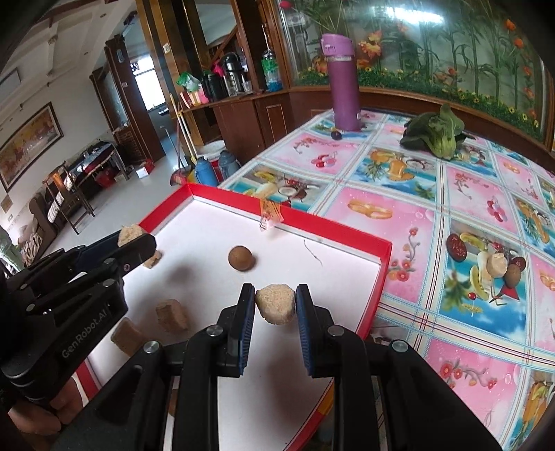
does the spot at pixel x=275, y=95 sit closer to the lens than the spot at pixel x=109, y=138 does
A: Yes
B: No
A
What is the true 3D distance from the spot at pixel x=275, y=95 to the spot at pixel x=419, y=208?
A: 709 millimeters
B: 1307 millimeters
B
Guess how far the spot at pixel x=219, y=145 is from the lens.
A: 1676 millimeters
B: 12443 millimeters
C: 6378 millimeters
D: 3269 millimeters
A
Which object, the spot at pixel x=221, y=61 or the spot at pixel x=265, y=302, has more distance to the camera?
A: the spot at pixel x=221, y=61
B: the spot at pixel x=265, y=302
A
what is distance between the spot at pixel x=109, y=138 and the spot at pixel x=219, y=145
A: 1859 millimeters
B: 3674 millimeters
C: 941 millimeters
B
